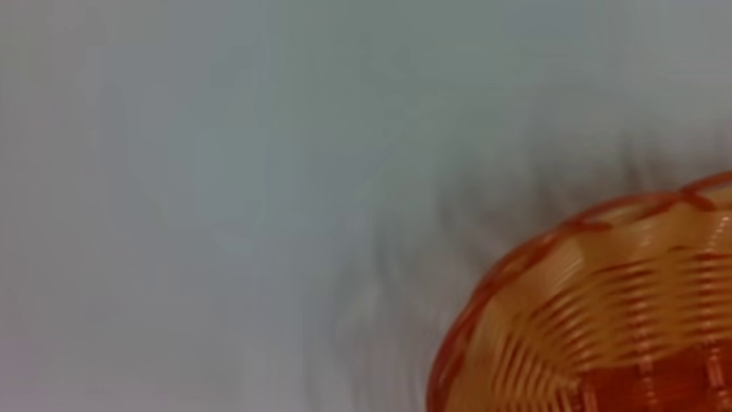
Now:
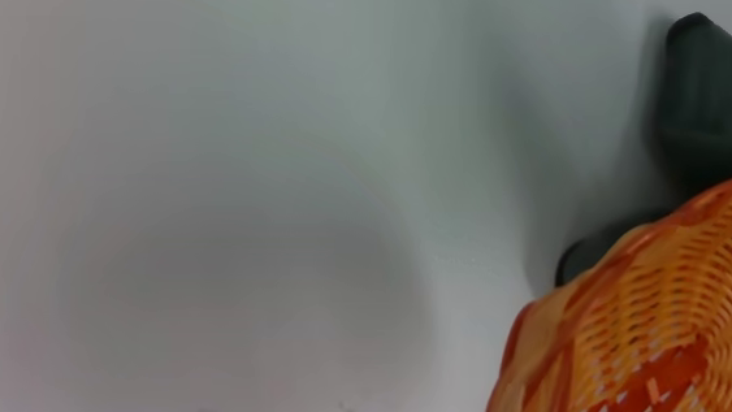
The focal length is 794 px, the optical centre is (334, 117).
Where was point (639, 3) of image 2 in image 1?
out of view
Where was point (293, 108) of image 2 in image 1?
out of view
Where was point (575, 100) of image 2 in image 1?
out of view
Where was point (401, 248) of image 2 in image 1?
out of view
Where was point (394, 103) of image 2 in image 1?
out of view
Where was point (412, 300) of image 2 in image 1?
out of view
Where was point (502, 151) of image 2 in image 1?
out of view
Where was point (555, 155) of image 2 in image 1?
out of view
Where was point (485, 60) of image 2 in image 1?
out of view
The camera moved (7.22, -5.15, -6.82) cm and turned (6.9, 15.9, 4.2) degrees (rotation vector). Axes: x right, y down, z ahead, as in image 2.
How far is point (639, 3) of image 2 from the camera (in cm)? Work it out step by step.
Same point in image 1: out of view, so can't triangulate
Depth by eye ≈ 37.0 cm
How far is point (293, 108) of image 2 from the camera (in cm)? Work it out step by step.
Same point in image 1: out of view, so can't triangulate
Depth by eye ≈ 33.2 cm
